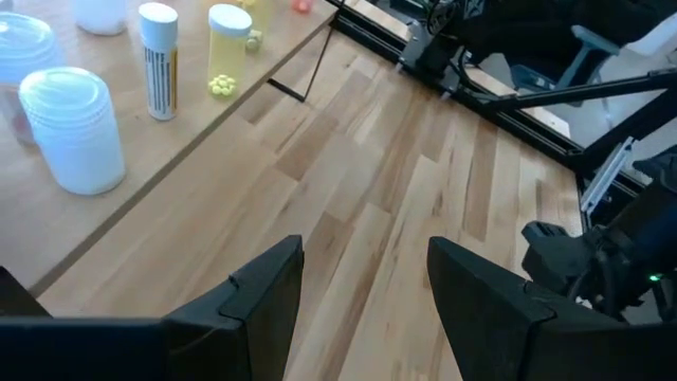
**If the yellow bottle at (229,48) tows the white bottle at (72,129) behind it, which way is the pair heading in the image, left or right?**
Right

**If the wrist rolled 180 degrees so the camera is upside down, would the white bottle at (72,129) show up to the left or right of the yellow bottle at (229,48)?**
Right

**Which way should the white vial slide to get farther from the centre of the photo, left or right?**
Left

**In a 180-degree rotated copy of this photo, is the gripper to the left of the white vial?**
Yes

